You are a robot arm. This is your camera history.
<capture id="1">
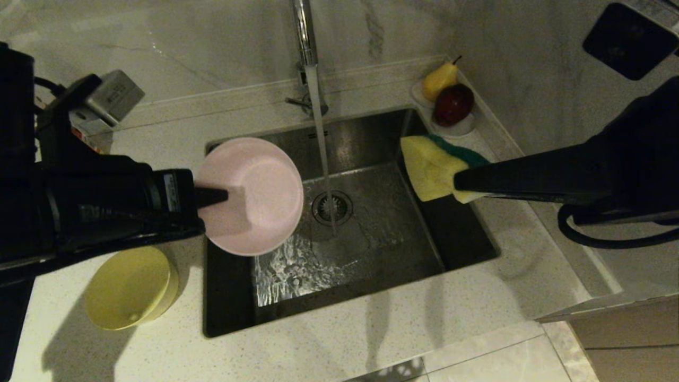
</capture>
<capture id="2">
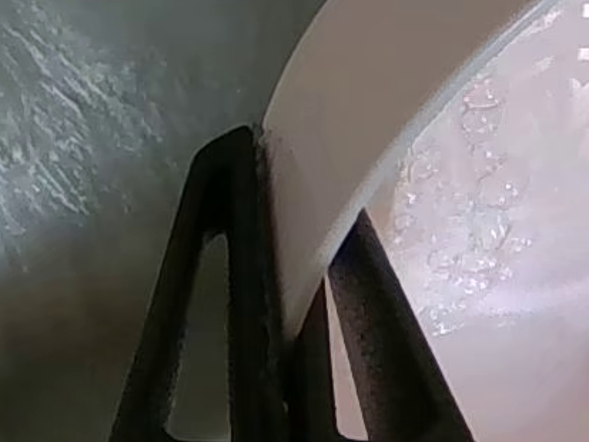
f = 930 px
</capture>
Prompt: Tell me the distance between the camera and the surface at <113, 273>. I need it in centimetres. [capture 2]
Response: Roughly 51.7 centimetres

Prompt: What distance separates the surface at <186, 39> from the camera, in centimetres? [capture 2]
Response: Roughly 53.2 centimetres

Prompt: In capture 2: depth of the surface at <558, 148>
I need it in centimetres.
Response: Roughly 18.4 centimetres

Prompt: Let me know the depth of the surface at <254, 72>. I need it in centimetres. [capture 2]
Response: Roughly 55.0 centimetres

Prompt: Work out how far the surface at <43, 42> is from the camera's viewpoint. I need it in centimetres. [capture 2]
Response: Roughly 49.8 centimetres

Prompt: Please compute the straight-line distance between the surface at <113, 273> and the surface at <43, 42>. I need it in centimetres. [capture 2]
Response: Roughly 13.5 centimetres

